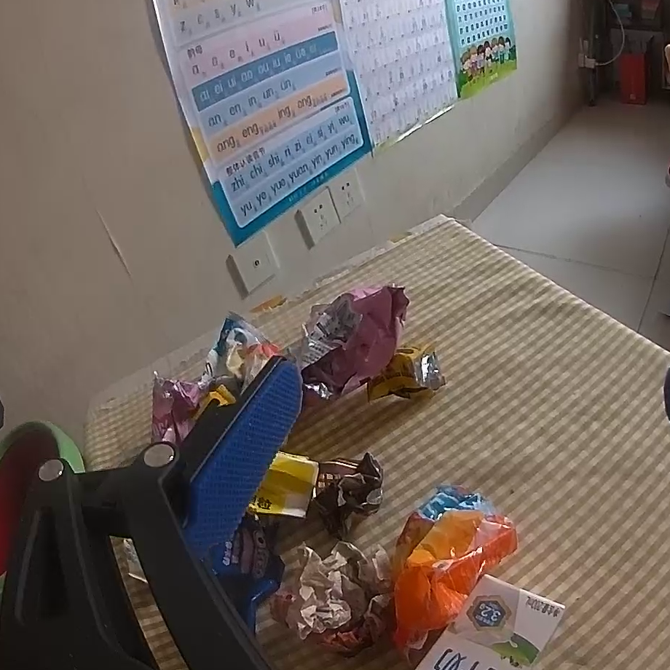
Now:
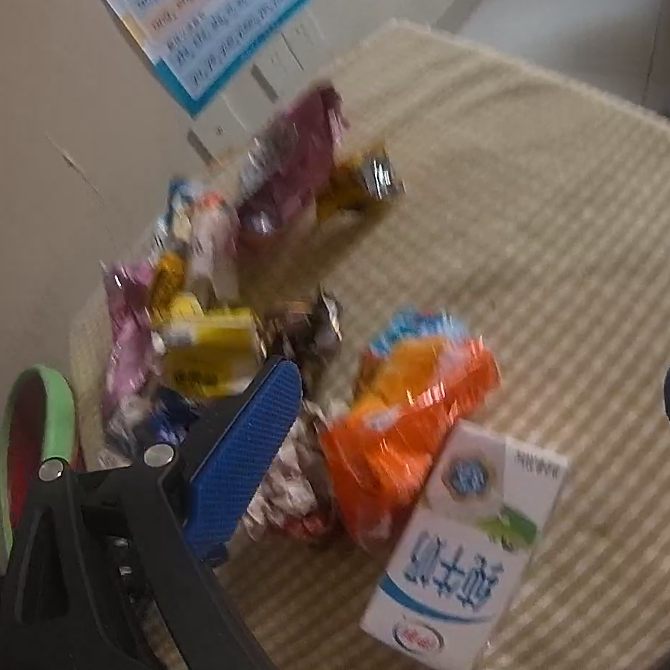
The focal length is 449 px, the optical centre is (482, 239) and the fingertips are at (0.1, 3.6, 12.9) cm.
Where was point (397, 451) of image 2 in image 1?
[446, 588]
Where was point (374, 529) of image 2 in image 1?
[415, 643]
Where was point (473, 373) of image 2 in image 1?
[500, 538]
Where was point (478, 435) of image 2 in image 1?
[499, 584]
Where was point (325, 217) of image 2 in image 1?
[376, 396]
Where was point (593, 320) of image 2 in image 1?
[591, 509]
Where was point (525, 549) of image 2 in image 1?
[527, 666]
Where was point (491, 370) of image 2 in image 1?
[512, 538]
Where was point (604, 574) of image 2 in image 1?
out of view
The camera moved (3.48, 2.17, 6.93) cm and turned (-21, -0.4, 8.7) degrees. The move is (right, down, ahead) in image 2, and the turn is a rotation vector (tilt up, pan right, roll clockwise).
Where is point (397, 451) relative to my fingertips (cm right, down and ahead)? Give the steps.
Same point in image 1: (446, 588)
Lens distortion: too large to triangulate
Estimated depth ~ 14.3 cm
Right of the camera ~ -3.0 cm
Down from the camera ~ 7.5 cm
From the fingertips = (right, down, depth) - fingertips = (-3.0, 7.5, 14.3) - (0.1, 3.6, 12.9) = (-3.1, 3.9, 1.4) cm
Is that point where the fingertips would close? no
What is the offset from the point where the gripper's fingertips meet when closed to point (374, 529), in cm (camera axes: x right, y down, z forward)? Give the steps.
Same point in image 1: (415, 643)
Lens distortion: too large to triangulate
Estimated depth ~ 13.6 cm
Right of the camera ~ -4.0 cm
Down from the camera ~ 10.7 cm
From the fingertips = (right, down, depth) - fingertips = (-4.0, 10.7, 13.6) - (0.1, 3.6, 12.9) = (-4.1, 7.1, 0.7) cm
Is that point where the fingertips would close? no
